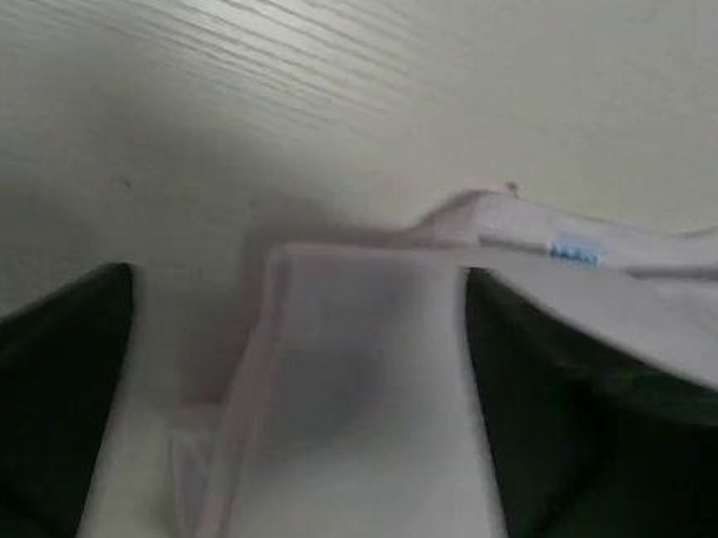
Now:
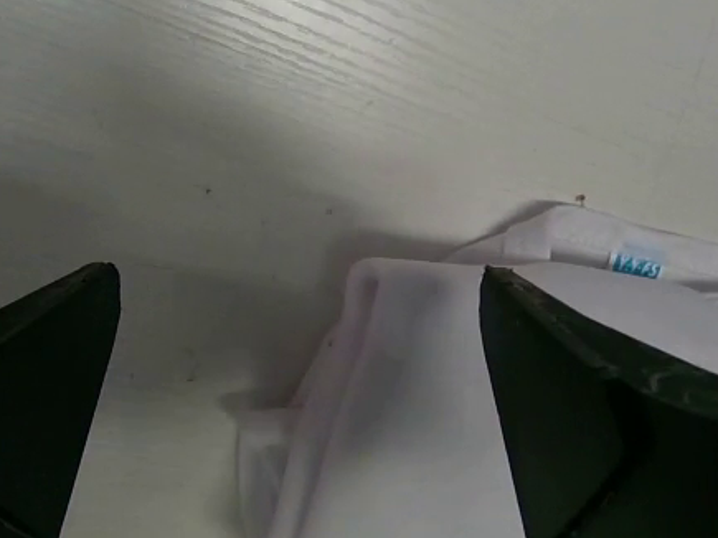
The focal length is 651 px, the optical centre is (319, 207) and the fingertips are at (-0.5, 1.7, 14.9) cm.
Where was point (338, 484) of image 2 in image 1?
[258, 478]
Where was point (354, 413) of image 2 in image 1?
[273, 409]
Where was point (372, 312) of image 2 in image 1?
[287, 300]
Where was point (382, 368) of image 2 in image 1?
[298, 357]
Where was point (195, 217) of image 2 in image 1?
[117, 210]
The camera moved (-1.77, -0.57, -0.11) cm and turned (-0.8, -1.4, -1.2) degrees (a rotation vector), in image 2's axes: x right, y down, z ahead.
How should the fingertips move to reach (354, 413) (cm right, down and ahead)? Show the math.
Match in image 1: (273, 409)
Lens distortion: small
With the camera's turn undone = (273, 409) rotated by (0.8, 1.4, 1.2) degrees = (285, 398)
Shift in x = 285 − 354 = -69 px
Pixels from centre = 285 − 319 = -34 px
Depth = (focal length × move right − pixels from centre × move ahead) ÷ shift = (651 × (-1.77) − (-34) × (-0.11)) ÷ (-69) = (-1152.27 − 3.74) ÷ (-69) = -1156.01 ÷ (-69) = 16.8 cm
Right of the camera = (x − centre x) × depth ÷ focal length = (354 − 319) × 16.8 ÷ 651 = 0.9 cm
Down from the camera = (y − centre y) × depth ÷ focal length = (413 − 207) × 16.8 ÷ 651 = 5.3 cm
From the fingertips = (right, down, depth) − fingertips = (0.9, 5.3, 16.8) − (-0.5, 1.7, 14.9) = (1.4, 3.6, 1.9) cm
Between the fingers? no
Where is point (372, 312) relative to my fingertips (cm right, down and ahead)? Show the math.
Match in image 1: (287, 300)
Lens distortion: small
With the camera's turn undone = (287, 300) rotated by (0.8, 1.4, 1.2) degrees = (301, 290)
Shift in x = 301 − 372 = -71 px
Pixels from centre = 301 − 319 = -18 px
Depth = (focal length × move right − pixels from centre × move ahead) ÷ shift = (651 × (-1.77) − (-18) × (-0.11)) ÷ (-71) = (-1152.27 − 1.98) ÷ (-71) = -1154.25 ÷ (-71) = 16.3 cm
Right of the camera = (x − centre x) × depth ÷ focal length = (372 − 319) × 16.3 ÷ 651 = 1.3 cm
Down from the camera = (y − centre y) × depth ÷ focal length = (312 − 207) × 16.3 ÷ 651 = 2.6 cm
From the fingertips = (right, down, depth) − fingertips = (1.3, 2.6, 16.3) − (-0.5, 1.7, 14.9) = (1.8, 0.9, 1.4) cm
Between the fingers? maybe
